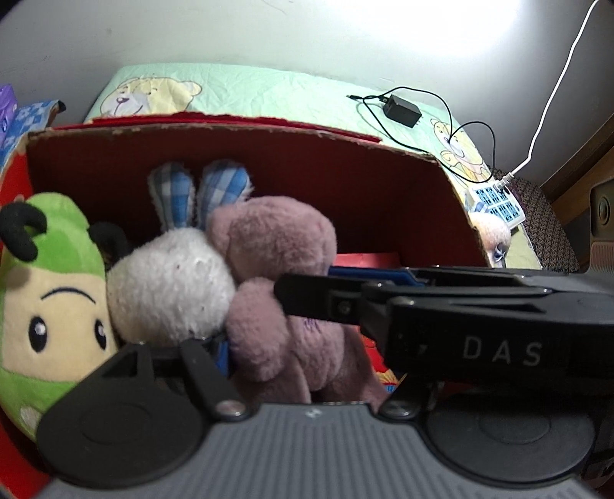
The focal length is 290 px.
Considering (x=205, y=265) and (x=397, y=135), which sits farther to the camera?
(x=397, y=135)

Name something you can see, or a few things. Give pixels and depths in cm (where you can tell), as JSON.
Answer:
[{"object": "white power strip", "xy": [495, 201], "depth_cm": 41.0}, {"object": "green bear-print sheet", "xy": [269, 92], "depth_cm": 39.5}, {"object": "green plush doll", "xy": [50, 307]}, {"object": "black charger", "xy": [401, 111], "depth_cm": 46.5}, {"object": "white plush rabbit", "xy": [169, 280], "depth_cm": 10.9}]

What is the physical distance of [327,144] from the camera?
0.168 m

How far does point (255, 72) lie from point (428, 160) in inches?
14.98

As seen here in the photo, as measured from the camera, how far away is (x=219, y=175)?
0.154m

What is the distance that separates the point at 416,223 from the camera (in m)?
0.219

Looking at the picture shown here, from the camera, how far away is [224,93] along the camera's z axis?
1.178ft

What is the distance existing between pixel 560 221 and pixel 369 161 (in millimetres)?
1566

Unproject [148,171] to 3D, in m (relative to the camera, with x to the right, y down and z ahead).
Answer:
(-0.101, -0.050, 0.145)

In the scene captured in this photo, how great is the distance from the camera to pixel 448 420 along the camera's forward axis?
0.052 meters

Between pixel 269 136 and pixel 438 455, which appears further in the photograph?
pixel 269 136

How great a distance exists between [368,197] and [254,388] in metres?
0.161

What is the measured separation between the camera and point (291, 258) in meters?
0.131

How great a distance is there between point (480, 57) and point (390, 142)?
39.2 cm

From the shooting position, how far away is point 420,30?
0.410m

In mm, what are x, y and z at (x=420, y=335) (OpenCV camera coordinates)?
(25, 19, 64)

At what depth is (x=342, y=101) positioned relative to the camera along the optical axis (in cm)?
45.1

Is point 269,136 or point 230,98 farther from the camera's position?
point 230,98
